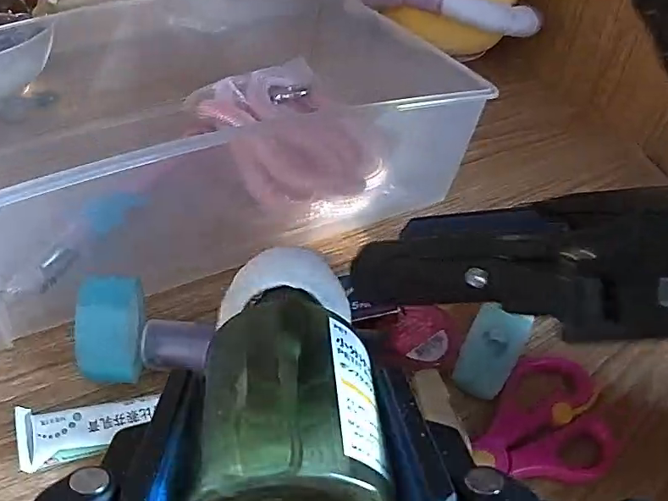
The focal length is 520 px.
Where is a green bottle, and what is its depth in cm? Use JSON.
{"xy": [290, 489], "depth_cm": 7.7}
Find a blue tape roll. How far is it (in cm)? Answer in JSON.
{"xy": [107, 333], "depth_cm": 16.2}
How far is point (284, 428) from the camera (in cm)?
8.4
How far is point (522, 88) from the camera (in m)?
0.420
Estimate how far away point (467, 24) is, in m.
0.357
